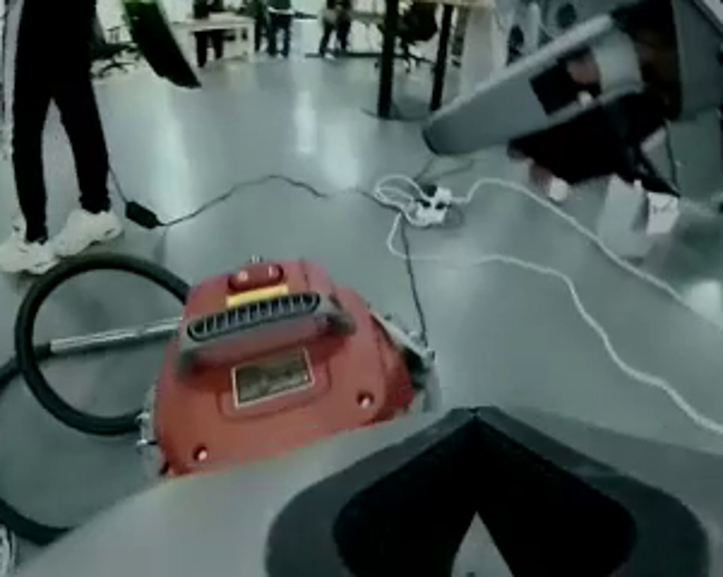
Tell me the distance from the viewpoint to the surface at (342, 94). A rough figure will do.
257cm.

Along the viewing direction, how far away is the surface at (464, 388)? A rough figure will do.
78cm.

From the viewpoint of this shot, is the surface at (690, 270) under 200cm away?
Yep.

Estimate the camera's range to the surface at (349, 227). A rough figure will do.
124cm.

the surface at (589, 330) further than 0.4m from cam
Yep.

